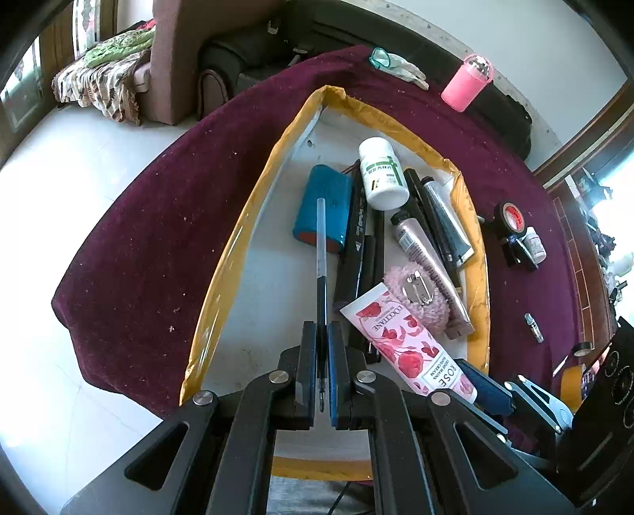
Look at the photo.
How far from the camera would you say the point at [188, 124] is? Answer: 108.6 cm
distance from camera to the point at [329, 346]? Answer: 10.0 cm
depth check: the point at [463, 88] vs the point at [135, 365], which is farther Answer: The point at [463, 88]
Quick one: depth of the point at [399, 290]? Answer: 15.2 cm
How far is the point at [135, 365] away from the point at [188, 124]? Answer: 147.4 cm
